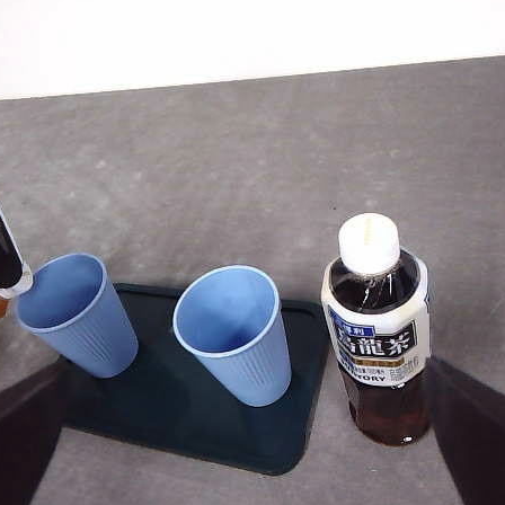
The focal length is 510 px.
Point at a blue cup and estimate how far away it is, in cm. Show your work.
Location: (96, 347)
Edge pixels: (59, 351), (110, 280)
Apparent size = √((110 - 59)² + (351 - 280)²) = 87 px
Real size ≈ 7.3 cm
Depth = focal length × real size / apparent size = 510 × 7.3 / 87 = 42.8 cm
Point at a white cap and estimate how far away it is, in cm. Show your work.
Location: (369, 235)
Edge pixels: (365, 213), (372, 273)
Apparent size = √((372 - 365)² + (273 - 213)²) = 60 px
Real size ≈ 3.3 cm
Depth = focal length × real size / apparent size = 510 × 3.3 / 60 = 28.1 cm
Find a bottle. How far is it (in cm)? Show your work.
Location: (374, 294)
Edge pixels: (329, 329), (428, 329)
Apparent size = 428 - 329 = 99 px
Real size ≈ 5.6 cm
Depth = focal length × real size / apparent size = 510 × 5.6 / 99 = 28.8 cm
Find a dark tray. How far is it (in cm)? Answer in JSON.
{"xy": [164, 404], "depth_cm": 45.4}
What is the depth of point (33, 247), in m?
0.649
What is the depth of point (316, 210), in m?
0.572
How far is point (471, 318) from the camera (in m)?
0.442
